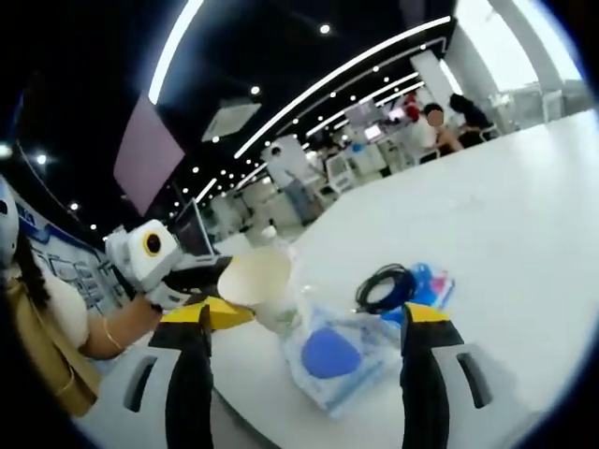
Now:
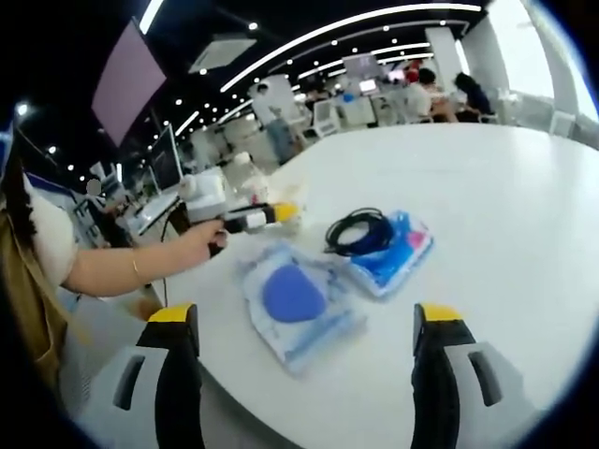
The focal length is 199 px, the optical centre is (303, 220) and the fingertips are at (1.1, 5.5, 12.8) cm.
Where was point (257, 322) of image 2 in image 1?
[299, 380]
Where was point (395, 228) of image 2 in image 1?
[418, 279]
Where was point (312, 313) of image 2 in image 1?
[348, 367]
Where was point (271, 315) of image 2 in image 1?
[311, 373]
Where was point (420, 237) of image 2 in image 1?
[442, 282]
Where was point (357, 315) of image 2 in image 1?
[389, 364]
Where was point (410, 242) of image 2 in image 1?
[433, 288]
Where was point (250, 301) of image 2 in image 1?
[290, 362]
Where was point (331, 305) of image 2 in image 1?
[366, 358]
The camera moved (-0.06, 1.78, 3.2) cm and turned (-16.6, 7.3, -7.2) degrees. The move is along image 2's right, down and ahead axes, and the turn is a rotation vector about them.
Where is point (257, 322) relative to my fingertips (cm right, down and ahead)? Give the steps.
Match in image 1: (299, 380)
Lens distortion: too large to triangulate
Estimated depth: about 23.1 cm
Right of the camera: about -6.0 cm
Down from the camera: about 13.3 cm
From the fingertips = (right, down, depth) - fingertips = (-6.0, 13.3, 23.1) - (1.1, 5.5, 12.8) = (-7.1, 7.8, 10.3) cm
Between the fingers? no
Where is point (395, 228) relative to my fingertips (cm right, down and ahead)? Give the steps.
Match in image 1: (418, 279)
Lens distortion: too large to triangulate
Estimated depth: about 26.8 cm
Right of the camera: about 13.4 cm
Down from the camera: about 1.2 cm
From the fingertips = (right, down, depth) - fingertips = (13.4, 1.2, 26.8) - (1.1, 5.5, 12.8) = (12.3, -4.3, 14.0) cm
Between the fingers? no
